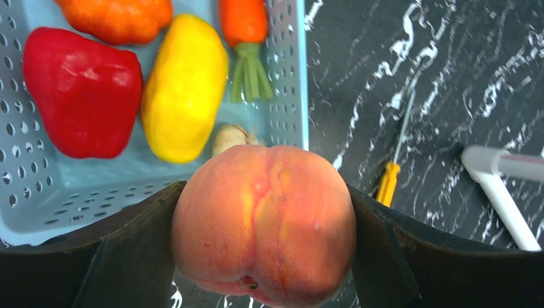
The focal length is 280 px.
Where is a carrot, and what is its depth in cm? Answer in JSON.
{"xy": [244, 26], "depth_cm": 23.1}
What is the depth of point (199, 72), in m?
0.212
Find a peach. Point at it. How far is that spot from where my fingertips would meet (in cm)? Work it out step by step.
Where the fingertips would meet: pixel (262, 189), depth ≈ 14.9 cm
Peach: pixel (264, 219), depth ≈ 9.7 cm
Ahead = object depth - fingertip depth = 9.7 - 14.9 = -5.2 cm
Right of the fingertips ≈ 0.2 cm
Down from the fingertips ≈ 0.4 cm
Distance = sqrt(ahead^2 + right^2 + down^2) = sqrt((-5.2)^2 + 0.2^2 + 0.4^2) = 5.2 cm
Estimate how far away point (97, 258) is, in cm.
6.9
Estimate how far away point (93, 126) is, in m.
0.193
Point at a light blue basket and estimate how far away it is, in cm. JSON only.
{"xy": [289, 96], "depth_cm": 22.8}
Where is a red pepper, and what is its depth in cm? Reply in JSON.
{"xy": [83, 93], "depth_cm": 18.1}
